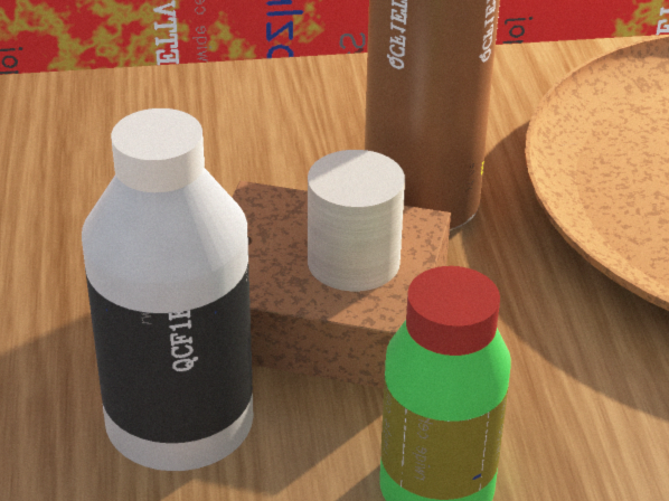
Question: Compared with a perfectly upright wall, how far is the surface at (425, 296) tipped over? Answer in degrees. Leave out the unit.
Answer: 90

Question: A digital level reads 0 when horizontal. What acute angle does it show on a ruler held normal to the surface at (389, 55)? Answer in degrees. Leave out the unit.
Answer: 0

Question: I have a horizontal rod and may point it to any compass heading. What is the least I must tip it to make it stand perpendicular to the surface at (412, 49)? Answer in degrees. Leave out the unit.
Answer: 0

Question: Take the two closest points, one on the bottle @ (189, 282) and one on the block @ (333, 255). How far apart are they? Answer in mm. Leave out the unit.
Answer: 5

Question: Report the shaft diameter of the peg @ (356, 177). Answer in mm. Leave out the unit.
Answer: 37

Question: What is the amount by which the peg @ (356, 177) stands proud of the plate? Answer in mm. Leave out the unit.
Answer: 42

